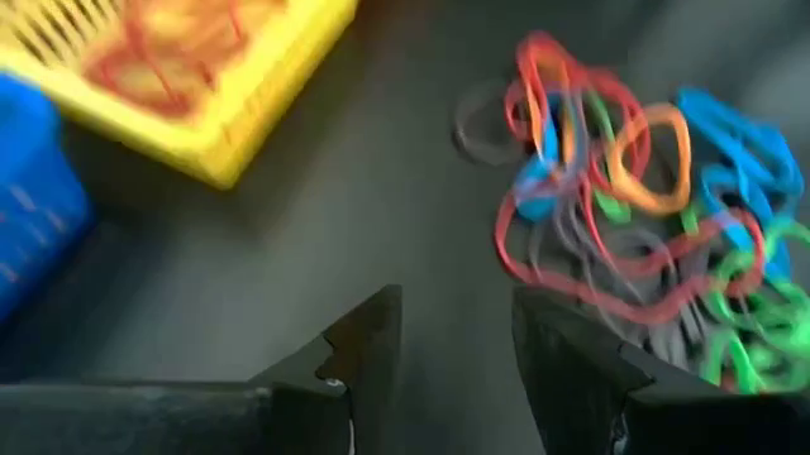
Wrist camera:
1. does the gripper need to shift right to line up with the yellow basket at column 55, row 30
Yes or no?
No.
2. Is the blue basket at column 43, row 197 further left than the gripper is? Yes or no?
Yes.
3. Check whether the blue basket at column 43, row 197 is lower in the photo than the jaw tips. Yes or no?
No.
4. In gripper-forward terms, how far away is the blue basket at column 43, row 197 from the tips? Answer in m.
0.027 meters from the fingertips.
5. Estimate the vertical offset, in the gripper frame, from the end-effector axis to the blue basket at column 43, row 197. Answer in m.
You'd move 0.022 meters up.
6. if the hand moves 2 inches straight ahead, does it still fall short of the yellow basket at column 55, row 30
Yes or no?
Yes.
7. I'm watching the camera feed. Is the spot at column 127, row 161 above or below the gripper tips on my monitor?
In the photo, the spot at column 127, row 161 is above the gripper tips.
